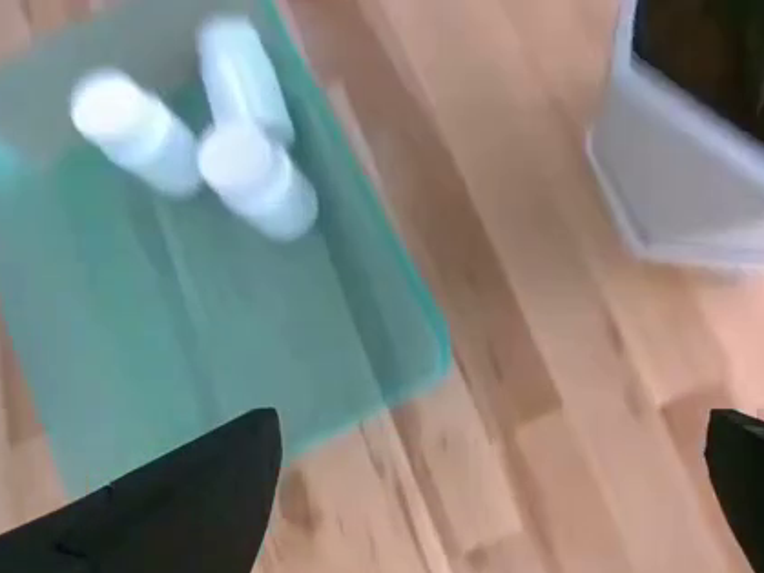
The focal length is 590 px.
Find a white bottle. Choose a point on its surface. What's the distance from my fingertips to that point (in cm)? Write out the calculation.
Where the fingertips would meet: pixel (505, 430), depth ≈ 10.9 cm
White bottle: pixel (121, 117), depth ≈ 29.0 cm
Ahead = object depth − fingertip depth = 29.0 − 10.9 = 18.1 cm
Right of the fingertips ≈ -17.2 cm
Down from the fingertips ≈ -12.3 cm
Total distance = √(ahead² + right² + down²) = √(18.1² + (-17.2)² + (-12.3)²) = 27.8 cm
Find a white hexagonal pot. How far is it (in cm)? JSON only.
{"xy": [713, 199], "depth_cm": 21.7}
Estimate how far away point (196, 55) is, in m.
0.354
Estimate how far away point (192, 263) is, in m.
0.348
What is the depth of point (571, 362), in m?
0.317
